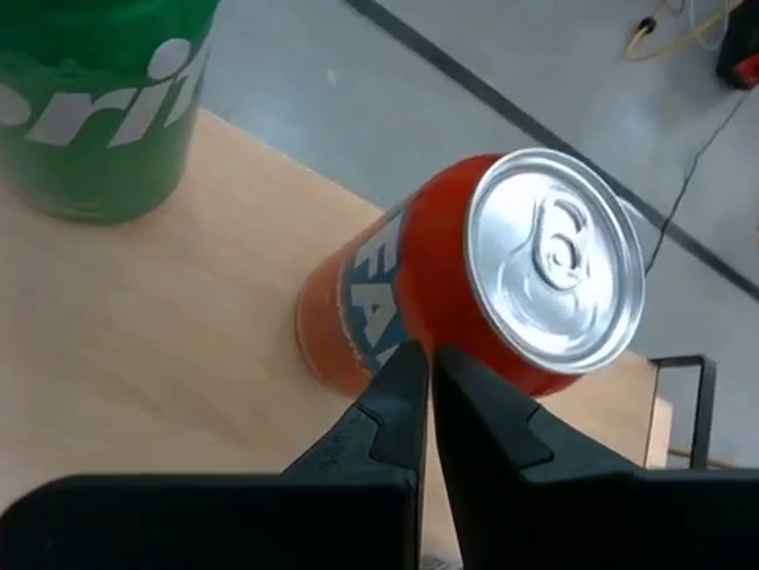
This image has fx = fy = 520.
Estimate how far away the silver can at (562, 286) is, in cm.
12.2
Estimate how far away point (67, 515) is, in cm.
3.4
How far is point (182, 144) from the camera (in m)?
0.166
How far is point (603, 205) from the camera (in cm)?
13.2
